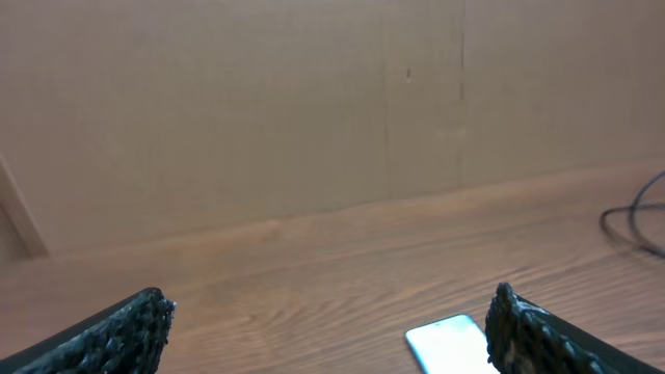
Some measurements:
Determine if the end effector, advanced 24 cm along its pointing direction, would still be short of the phone. True or false?

false

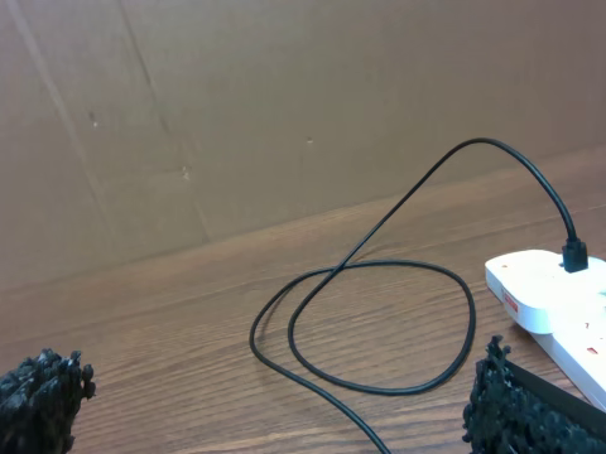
Determine if the end effector, advanced 10 cm along its pointing direction, would still be short of the black plug. True or false?

true

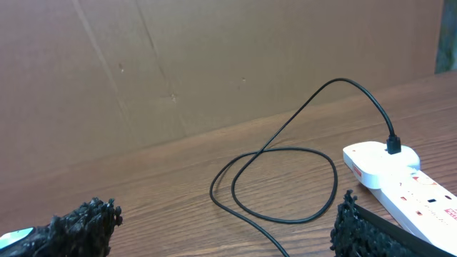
Determine if the end effector, advanced 16 cm along its pointing direction, would still be short of the black plug. True or false?

true

